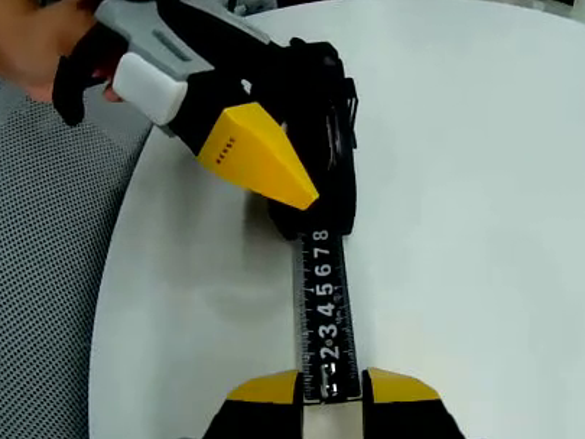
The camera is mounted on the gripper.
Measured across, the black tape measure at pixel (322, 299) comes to 0.02 meters.
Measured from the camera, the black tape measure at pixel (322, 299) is 0.13 meters away.
